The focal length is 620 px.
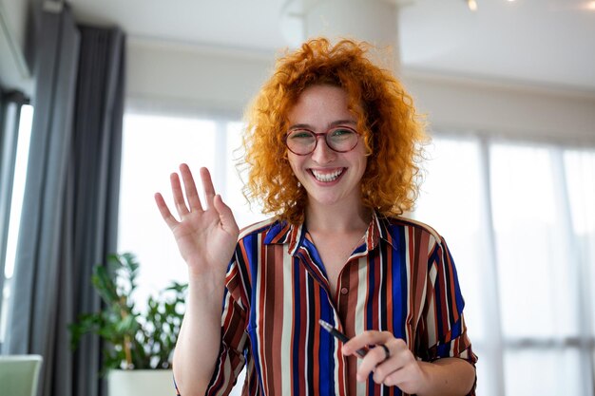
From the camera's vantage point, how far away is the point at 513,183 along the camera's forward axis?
5062mm

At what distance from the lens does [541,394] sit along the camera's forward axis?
15.8 ft

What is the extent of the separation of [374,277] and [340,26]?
229cm

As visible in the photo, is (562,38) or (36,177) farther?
(562,38)

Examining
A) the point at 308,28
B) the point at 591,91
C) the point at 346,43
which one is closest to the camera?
the point at 346,43

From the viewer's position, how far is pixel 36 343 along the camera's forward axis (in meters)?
3.32

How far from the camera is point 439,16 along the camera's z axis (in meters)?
3.71

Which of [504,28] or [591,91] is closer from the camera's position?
[504,28]

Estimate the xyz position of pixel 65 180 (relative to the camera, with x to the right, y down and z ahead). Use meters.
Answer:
(-1.39, -0.10, 3.69)

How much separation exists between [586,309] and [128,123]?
3903 millimetres

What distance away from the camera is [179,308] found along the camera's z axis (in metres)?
3.99

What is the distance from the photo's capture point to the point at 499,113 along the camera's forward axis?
5168mm

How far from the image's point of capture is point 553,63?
15.5 feet

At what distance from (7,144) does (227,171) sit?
4.62 ft

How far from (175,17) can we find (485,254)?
2913 millimetres

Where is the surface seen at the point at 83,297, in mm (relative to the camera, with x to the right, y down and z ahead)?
(-1291, 601, 3705)

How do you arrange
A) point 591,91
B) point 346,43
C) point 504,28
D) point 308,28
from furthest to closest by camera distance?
point 591,91, point 504,28, point 308,28, point 346,43

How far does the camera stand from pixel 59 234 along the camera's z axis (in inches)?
142

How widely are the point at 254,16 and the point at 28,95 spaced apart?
4.88 ft

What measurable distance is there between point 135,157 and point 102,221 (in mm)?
596

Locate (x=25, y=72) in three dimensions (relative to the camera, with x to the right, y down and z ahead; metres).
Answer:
(-1.58, -0.73, 3.57)

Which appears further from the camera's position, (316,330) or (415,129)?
(415,129)

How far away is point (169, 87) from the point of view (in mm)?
4312
